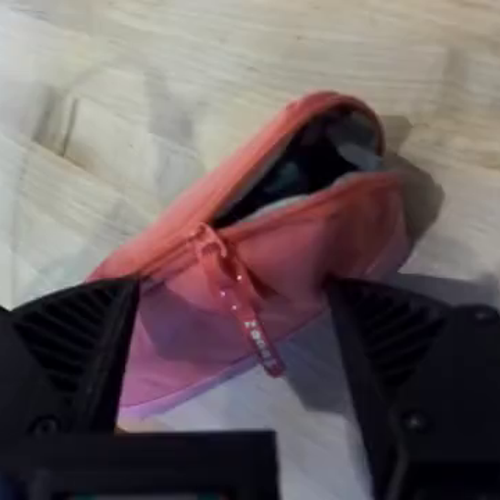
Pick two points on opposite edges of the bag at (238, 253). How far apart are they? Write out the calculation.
Real size ≈ 7.6 cm
Opposite edges: (186, 192), (302, 327)
Size in the image = √((302 - 186)² + (327 - 192)²) = 178 px
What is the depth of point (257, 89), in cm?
28.8
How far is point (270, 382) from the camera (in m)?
0.28
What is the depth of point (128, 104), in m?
0.35
